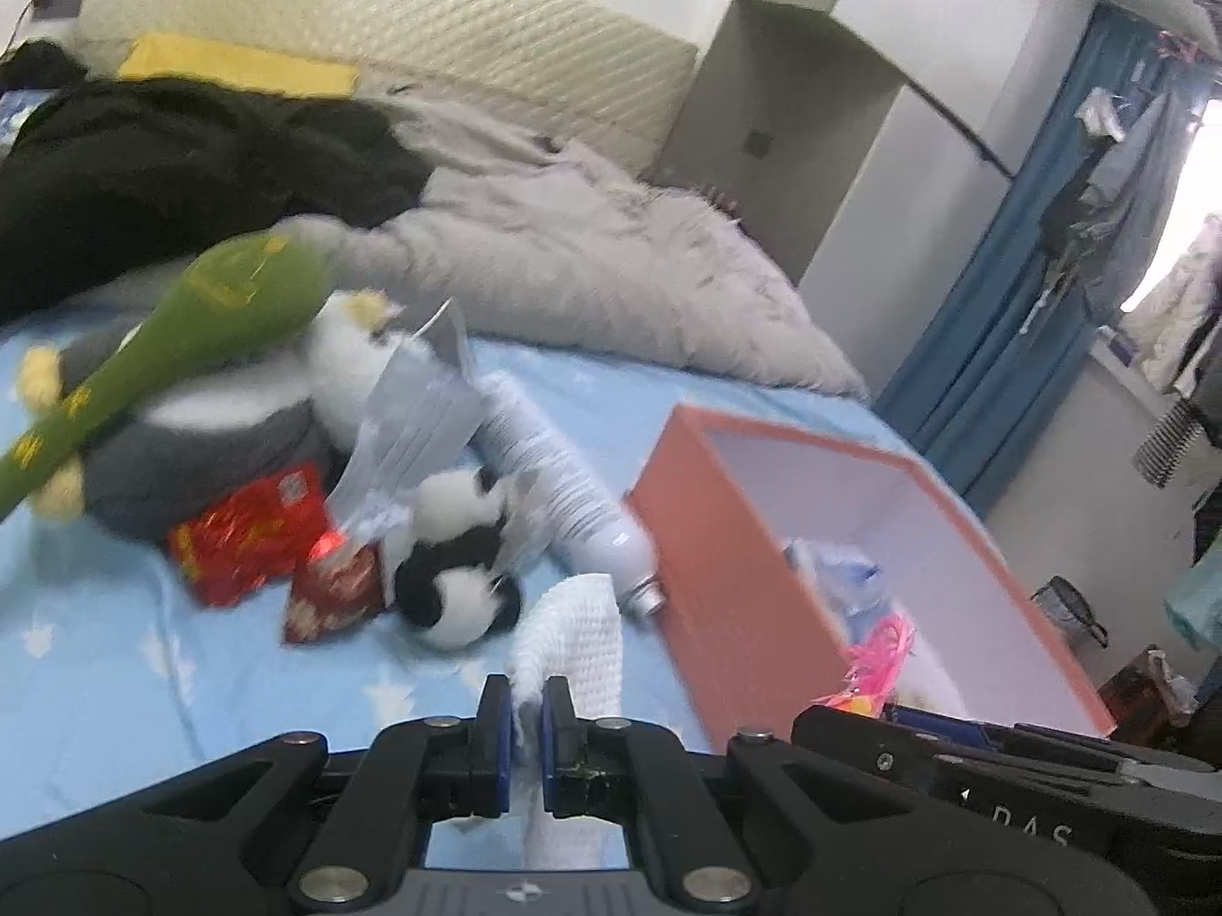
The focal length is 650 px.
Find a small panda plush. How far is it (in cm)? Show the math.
Pixel: (453, 596)
Edge pixels: (448, 472), (461, 647)
Size in the image = sqrt((461 - 448)^2 + (647 - 472)^2) = 175 px
True size ≈ 10.2 cm
Distance = focal length * true size / size in the image = 650 * 10.2 / 175 = 37.9 cm
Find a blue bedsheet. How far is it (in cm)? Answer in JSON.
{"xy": [63, 678], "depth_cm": 26.8}
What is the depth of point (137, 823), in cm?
6.3
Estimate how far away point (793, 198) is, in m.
1.788
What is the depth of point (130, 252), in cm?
45.0
